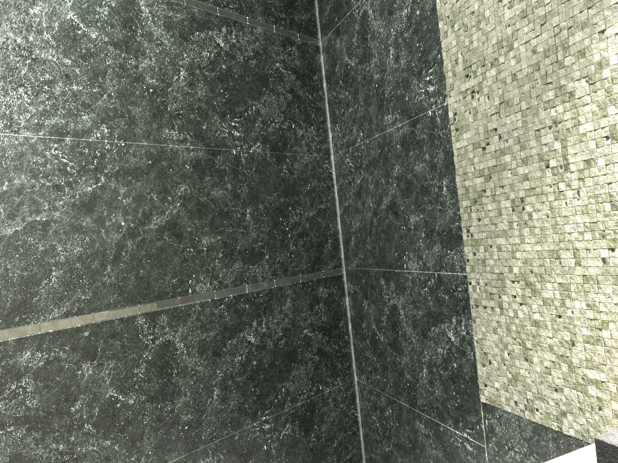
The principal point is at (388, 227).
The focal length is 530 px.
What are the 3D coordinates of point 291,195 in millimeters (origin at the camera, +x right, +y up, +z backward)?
(-431, 143, -2359)

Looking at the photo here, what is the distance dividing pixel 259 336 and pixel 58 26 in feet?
4.22

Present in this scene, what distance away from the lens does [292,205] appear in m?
2.36

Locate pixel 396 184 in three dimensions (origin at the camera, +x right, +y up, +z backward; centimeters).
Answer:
(3, 17, -204)

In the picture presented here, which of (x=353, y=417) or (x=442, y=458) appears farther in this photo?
(x=353, y=417)

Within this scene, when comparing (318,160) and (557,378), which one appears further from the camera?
(318,160)

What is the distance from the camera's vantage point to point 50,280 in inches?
61.3

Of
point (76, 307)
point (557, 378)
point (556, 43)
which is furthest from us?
point (76, 307)

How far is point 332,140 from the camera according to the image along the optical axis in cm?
258

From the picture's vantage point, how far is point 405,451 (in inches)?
85.9

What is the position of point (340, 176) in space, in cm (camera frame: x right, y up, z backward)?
(-23, 25, -253)

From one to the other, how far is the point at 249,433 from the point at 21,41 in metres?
1.55

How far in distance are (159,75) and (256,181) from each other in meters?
0.55

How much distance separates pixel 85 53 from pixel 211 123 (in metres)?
0.48

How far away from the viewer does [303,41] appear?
8.22ft

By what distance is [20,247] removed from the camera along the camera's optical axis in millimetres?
1505

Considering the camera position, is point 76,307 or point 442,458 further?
point 442,458

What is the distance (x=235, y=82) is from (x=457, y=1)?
1021 millimetres

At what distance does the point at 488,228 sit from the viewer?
1.55m

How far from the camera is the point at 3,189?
1484 mm

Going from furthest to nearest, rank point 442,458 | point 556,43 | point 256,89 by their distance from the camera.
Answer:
point 256,89 > point 442,458 > point 556,43

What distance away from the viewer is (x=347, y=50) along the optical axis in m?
2.32

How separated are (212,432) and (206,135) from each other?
3.66 ft
